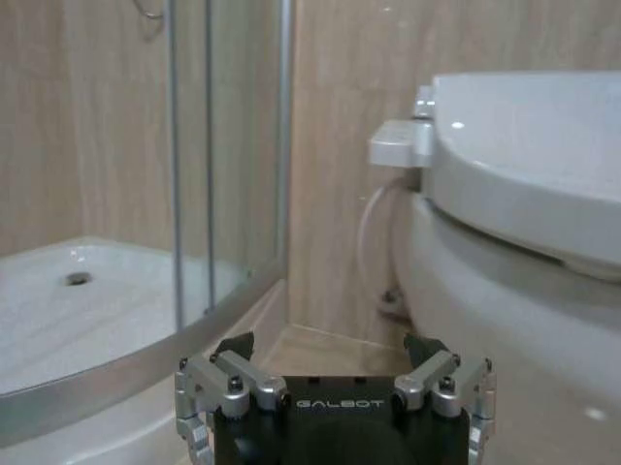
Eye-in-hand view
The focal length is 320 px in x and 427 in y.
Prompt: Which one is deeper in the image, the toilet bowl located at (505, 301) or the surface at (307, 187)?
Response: surface at (307, 187)

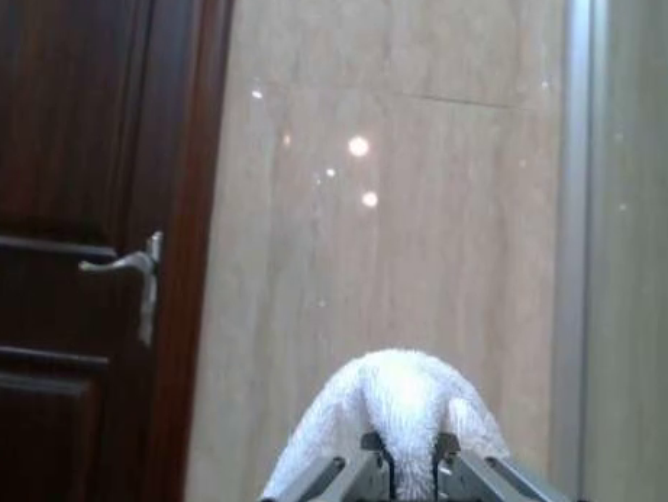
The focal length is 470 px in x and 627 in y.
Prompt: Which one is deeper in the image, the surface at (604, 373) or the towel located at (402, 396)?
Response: surface at (604, 373)

